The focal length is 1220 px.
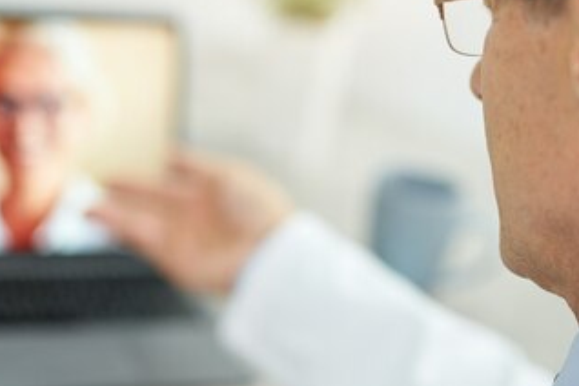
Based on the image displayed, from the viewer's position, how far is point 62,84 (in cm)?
120

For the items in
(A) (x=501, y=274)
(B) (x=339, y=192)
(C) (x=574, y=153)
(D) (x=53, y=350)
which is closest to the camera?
(C) (x=574, y=153)

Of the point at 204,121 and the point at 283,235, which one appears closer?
the point at 283,235

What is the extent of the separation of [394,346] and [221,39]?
40.0 inches

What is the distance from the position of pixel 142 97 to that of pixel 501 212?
0.69 metres

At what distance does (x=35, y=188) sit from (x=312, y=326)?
0.32 metres

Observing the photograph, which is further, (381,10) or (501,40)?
(381,10)

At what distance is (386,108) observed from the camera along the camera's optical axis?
5.81 ft

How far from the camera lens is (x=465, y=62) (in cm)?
84

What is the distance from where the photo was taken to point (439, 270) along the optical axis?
4.09ft

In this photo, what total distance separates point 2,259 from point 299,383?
13.0 inches

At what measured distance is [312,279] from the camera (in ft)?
3.58

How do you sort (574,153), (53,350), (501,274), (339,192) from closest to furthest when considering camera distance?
(574,153) → (53,350) → (501,274) → (339,192)

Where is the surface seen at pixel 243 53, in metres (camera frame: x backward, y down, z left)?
(-1.94, -0.22, 0.07)

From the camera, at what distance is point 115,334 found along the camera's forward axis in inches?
43.8

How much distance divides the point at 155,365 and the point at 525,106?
569 mm

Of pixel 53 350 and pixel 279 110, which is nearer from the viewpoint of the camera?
pixel 53 350

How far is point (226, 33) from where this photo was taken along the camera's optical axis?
6.45 feet

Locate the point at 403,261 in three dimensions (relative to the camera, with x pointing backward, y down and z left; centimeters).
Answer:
(-124, 7, -12)

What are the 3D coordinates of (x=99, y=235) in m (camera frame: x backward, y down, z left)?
(-1.22, 0.04, 0.19)

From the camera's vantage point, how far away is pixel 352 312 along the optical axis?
1.06 m

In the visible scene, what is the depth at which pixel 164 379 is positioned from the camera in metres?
1.05

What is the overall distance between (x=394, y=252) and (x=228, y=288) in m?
0.19
